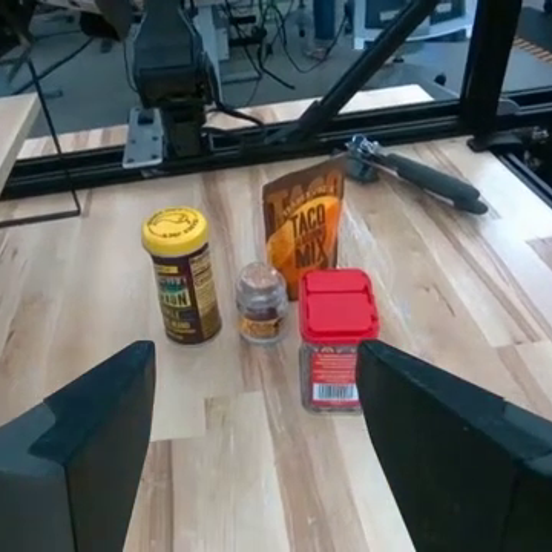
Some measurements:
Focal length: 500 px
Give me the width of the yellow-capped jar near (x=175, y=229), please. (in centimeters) 4.1 cm.
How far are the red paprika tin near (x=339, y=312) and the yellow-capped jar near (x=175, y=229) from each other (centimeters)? 12.8 cm.
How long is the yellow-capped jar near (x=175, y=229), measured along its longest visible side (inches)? 4.5 in.
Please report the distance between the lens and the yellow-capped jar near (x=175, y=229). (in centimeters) 35.5 cm.
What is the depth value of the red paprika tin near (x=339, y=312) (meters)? 0.313 m.
